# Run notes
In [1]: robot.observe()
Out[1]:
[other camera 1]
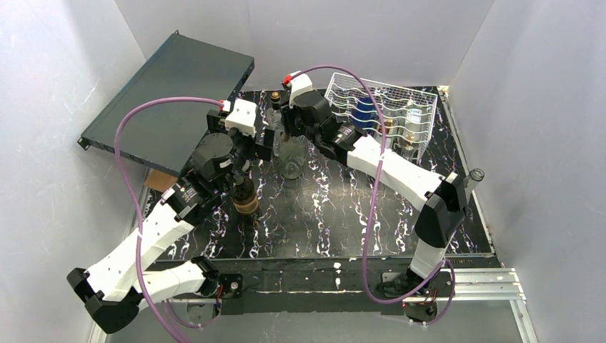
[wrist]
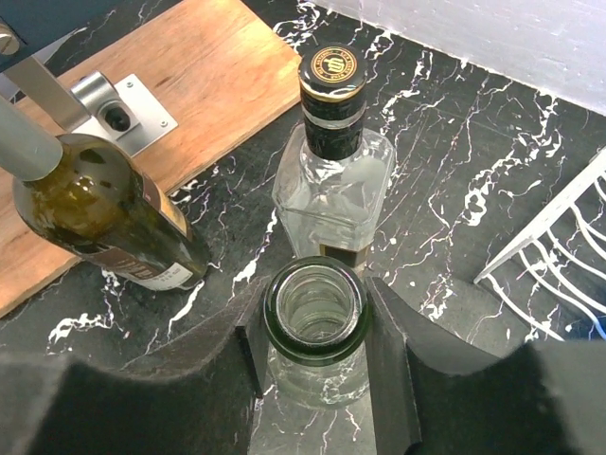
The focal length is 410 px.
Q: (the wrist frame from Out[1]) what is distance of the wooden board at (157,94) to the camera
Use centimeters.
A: It's roughly 49.9 centimeters from the lens.
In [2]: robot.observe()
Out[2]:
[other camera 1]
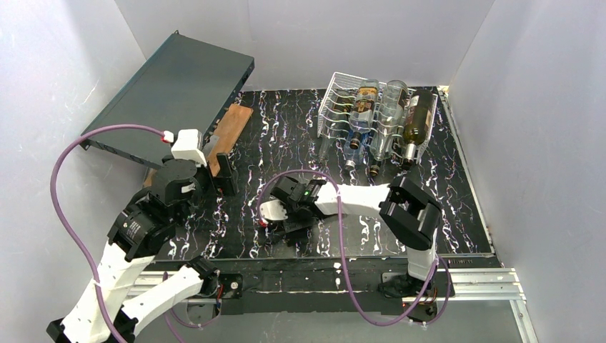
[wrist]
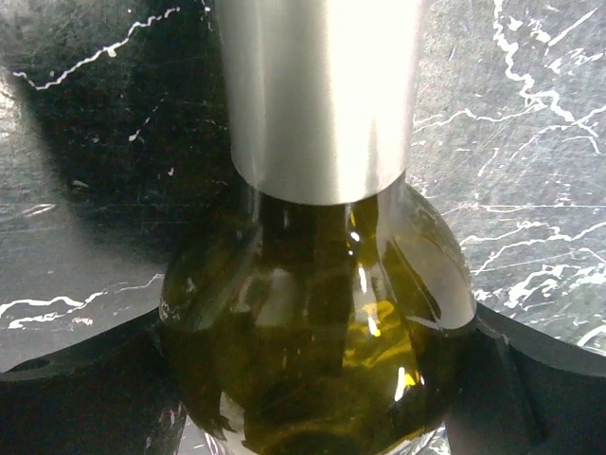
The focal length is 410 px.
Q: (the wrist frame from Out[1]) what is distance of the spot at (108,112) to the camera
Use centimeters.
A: Around 43.8 centimeters.
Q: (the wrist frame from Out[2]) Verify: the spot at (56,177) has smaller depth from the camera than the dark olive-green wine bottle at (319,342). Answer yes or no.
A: no
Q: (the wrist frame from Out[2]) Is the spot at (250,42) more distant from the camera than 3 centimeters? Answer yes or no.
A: yes
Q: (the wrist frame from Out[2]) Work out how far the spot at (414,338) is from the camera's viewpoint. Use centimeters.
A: I'd say 8.7 centimeters.
